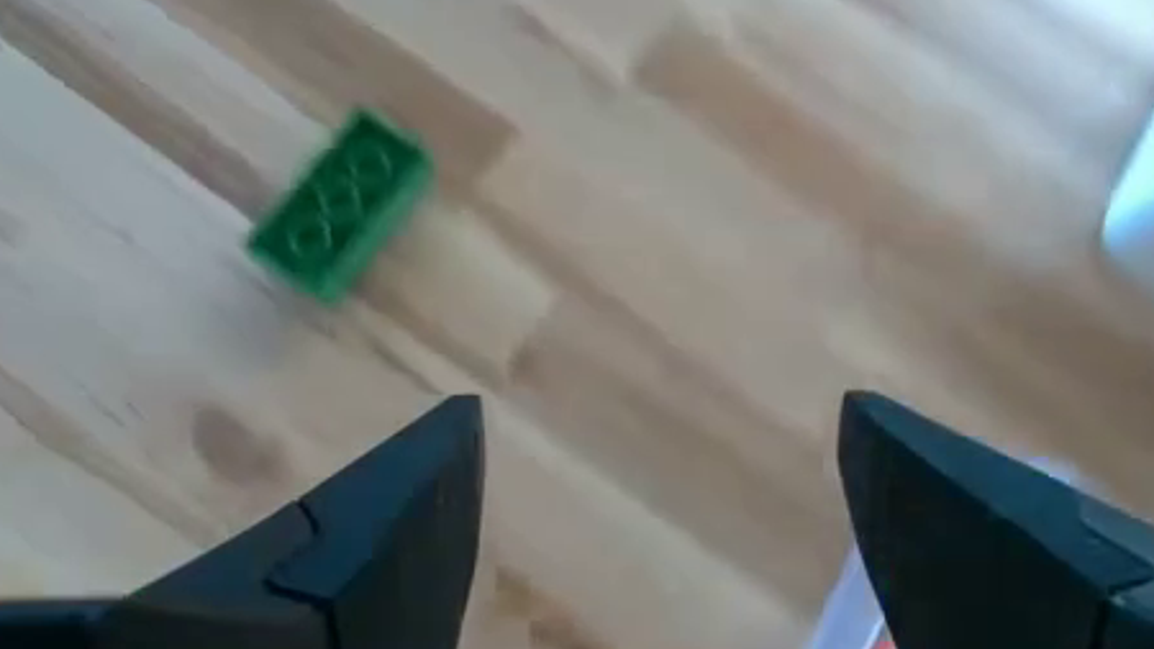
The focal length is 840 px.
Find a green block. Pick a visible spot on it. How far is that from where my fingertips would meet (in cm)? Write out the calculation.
Where the fingertips would meet: pixel (674, 425), depth ≈ 10.9 cm
Green block: pixel (324, 232), depth ≈ 28.0 cm
Forward = object depth − fingertip depth = 28.0 − 10.9 = 17.1 cm
Right of the fingertips ≈ -10.1 cm
Down from the fingertips ≈ -3.6 cm
Straight-line distance = √(forward² + right² + down²) = √(17.1² + (-10.1)² + (-3.6)²) = 20.2 cm
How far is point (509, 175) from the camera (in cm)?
31.6
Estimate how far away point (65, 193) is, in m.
0.293
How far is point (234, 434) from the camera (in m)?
0.278
